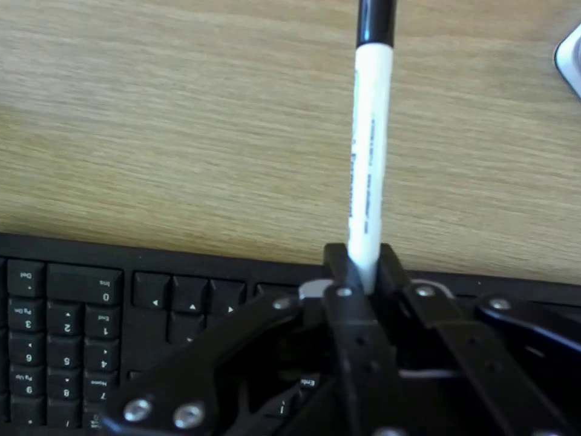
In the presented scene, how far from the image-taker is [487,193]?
0.768ft

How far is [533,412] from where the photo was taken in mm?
75

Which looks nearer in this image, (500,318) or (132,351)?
(500,318)

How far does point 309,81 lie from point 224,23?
0.047m

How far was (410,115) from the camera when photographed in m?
0.220

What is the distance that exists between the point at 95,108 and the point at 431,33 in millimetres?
162

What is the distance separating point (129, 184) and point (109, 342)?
8.1 centimetres

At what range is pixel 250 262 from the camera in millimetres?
223

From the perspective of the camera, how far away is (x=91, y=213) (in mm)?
222

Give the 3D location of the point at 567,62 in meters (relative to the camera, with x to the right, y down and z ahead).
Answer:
(0.128, -0.072, 0.209)

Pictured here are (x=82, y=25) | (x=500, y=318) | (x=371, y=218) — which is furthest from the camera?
(x=82, y=25)

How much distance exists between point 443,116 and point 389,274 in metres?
0.112

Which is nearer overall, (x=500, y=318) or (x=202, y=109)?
(x=500, y=318)

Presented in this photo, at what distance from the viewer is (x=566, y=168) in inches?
9.20

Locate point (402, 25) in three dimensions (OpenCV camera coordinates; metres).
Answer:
(0.052, -0.090, 0.209)

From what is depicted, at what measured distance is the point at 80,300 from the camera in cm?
21.4

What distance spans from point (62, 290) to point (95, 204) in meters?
0.044

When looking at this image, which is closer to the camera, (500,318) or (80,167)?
(500,318)

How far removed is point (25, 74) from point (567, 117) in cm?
26.3

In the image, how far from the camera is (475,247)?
242 millimetres

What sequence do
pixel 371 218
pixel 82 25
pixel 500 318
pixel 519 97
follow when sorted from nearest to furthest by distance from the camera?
pixel 500 318
pixel 371 218
pixel 82 25
pixel 519 97

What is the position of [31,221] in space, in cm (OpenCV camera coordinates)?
(-13.0, 0.2, 22.2)

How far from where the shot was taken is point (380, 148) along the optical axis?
0.140m
